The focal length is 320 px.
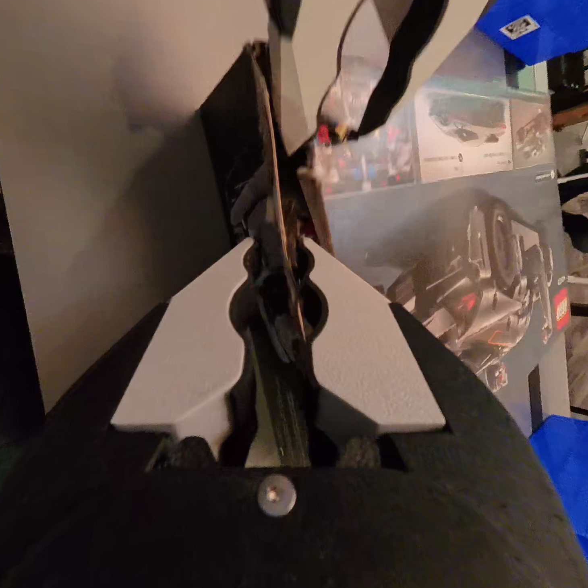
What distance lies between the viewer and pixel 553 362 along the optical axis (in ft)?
1.941

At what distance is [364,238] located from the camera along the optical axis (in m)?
0.175

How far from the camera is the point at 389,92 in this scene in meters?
0.142

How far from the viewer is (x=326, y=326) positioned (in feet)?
0.286

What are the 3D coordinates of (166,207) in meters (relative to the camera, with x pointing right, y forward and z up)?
(-0.073, 0.177, 0.050)

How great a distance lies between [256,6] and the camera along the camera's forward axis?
0.671ft

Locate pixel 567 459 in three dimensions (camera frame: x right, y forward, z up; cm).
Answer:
(35.6, 46.0, -21.2)

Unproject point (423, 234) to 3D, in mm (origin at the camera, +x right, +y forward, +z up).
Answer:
(83, 211, 40)

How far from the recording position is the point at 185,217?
0.603 feet

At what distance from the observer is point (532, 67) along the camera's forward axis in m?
0.511

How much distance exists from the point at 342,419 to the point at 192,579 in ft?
0.121

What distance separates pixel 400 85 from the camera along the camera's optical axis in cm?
13.4

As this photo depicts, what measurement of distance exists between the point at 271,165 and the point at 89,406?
0.111 meters

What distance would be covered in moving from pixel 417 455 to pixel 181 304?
0.221 ft

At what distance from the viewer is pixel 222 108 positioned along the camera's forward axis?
164 mm
